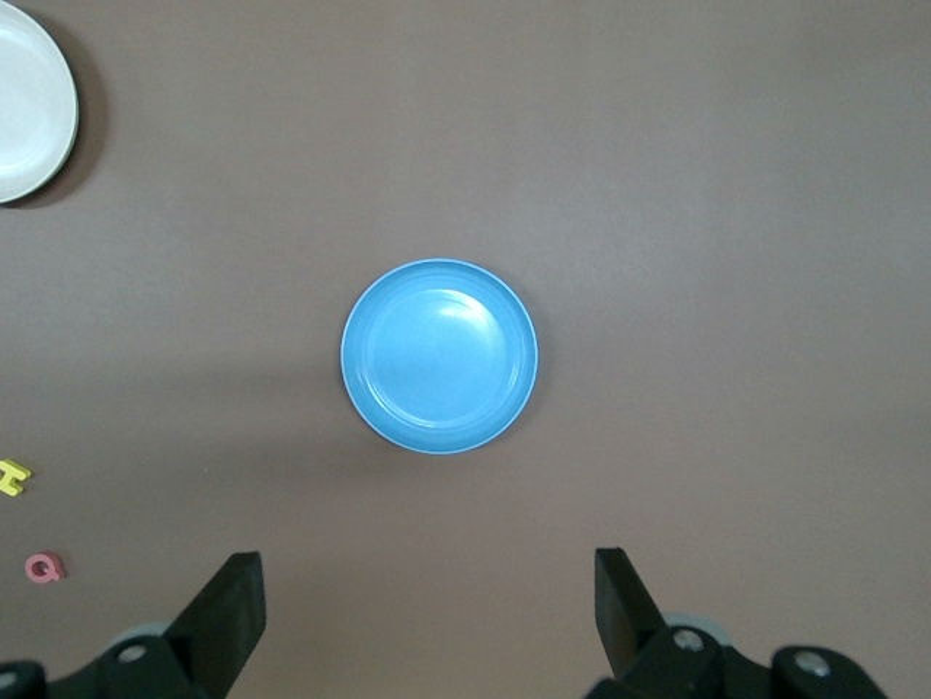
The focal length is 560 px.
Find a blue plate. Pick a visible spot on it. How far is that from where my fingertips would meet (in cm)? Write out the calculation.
Where the fingertips would meet: at (431, 556), depth ≈ 16.4 cm
Blue plate: at (440, 357), depth ≈ 58.3 cm
Ahead = object depth − fingertip depth = 58.3 − 16.4 = 41.9 cm
Right of the fingertips ≈ -1.9 cm
Down from the fingertips ≈ -5.4 cm
Distance = √(ahead² + right² + down²) = √(41.9² + (-1.9)² + (-5.4)²) = 42.3 cm
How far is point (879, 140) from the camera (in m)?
0.56
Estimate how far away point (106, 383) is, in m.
0.59
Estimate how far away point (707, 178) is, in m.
0.57
